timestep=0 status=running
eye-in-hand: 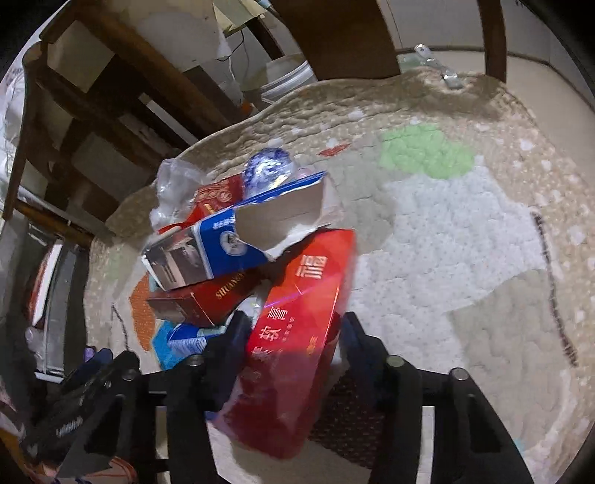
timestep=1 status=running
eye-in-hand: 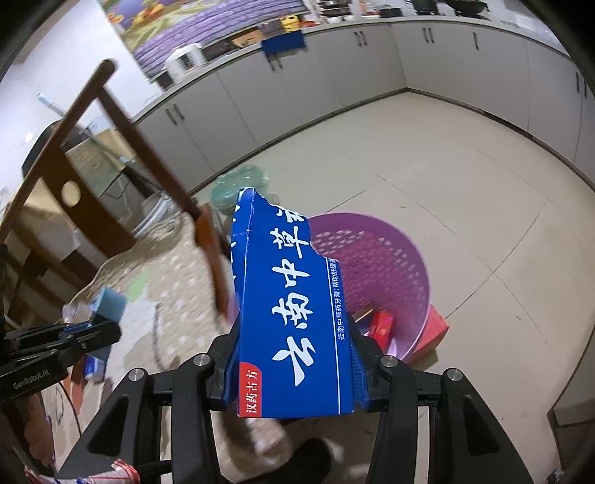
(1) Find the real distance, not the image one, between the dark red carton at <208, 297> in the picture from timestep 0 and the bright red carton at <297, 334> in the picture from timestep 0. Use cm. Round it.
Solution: The distance separating the dark red carton at <208, 297> in the picture from timestep 0 and the bright red carton at <297, 334> in the picture from timestep 0 is roughly 6 centimeters.
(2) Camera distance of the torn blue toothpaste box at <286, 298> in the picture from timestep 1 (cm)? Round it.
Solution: The distance from the camera to the torn blue toothpaste box at <286, 298> in the picture from timestep 1 comes out to 10 centimeters.
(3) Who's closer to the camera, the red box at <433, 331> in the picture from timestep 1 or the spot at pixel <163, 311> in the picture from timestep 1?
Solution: Of the red box at <433, 331> in the picture from timestep 1 and the spot at pixel <163, 311> in the picture from timestep 1, the camera is closer to the spot at pixel <163, 311> in the picture from timestep 1.
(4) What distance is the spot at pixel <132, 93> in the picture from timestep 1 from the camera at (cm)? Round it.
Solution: The spot at pixel <132, 93> in the picture from timestep 1 has a depth from the camera of 120 centimeters.
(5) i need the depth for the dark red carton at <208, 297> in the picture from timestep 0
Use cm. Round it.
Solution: The range from the camera to the dark red carton at <208, 297> in the picture from timestep 0 is 13 centimeters.
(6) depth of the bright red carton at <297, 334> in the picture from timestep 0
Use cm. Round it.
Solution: From where the picture was taken, the bright red carton at <297, 334> in the picture from timestep 0 is about 11 centimeters away.
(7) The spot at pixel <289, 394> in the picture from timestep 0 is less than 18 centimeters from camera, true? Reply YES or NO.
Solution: YES.
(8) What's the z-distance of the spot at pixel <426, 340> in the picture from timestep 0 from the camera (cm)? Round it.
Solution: Looking through the camera, the spot at pixel <426, 340> in the picture from timestep 0 is about 11 centimeters away.
